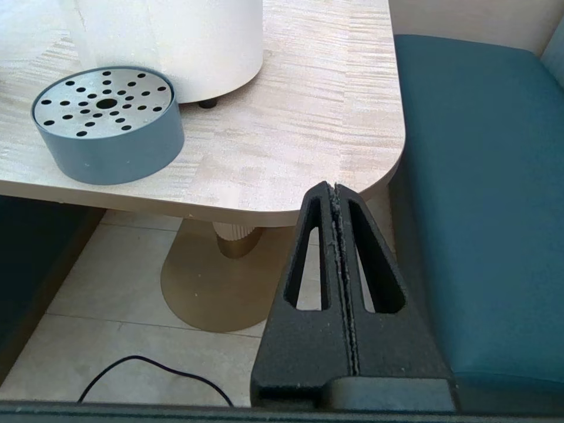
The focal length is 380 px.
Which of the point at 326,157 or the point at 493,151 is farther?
the point at 493,151

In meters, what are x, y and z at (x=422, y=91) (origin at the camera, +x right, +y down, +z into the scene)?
(0.394, -0.336, 1.047)

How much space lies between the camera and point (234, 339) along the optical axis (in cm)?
101.4

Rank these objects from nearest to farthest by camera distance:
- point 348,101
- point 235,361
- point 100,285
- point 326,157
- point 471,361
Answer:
point 326,157 → point 348,101 → point 471,361 → point 235,361 → point 100,285

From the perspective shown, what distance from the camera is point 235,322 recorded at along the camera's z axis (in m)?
1.044

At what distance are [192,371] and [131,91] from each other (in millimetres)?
794

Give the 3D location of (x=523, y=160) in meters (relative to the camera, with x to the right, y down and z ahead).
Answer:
(0.562, -0.120, 0.853)

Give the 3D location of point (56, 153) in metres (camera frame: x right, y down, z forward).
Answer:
(-0.191, -0.049, 0.324)

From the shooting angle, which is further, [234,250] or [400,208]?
[234,250]

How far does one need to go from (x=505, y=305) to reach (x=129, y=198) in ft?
1.930

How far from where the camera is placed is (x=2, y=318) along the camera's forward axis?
34.36 inches

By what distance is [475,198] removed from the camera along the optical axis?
0.764m

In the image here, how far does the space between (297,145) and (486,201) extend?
21.89 inches

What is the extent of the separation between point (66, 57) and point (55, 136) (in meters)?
0.253

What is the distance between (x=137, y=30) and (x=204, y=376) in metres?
0.835

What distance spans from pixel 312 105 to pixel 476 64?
0.987m

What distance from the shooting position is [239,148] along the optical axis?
37.6 centimetres

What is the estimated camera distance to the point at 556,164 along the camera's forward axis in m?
0.842

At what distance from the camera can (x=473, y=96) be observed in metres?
1.035

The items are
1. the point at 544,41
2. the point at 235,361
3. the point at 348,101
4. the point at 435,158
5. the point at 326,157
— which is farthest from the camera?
the point at 544,41

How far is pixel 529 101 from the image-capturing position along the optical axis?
1021mm

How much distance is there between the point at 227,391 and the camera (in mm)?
930
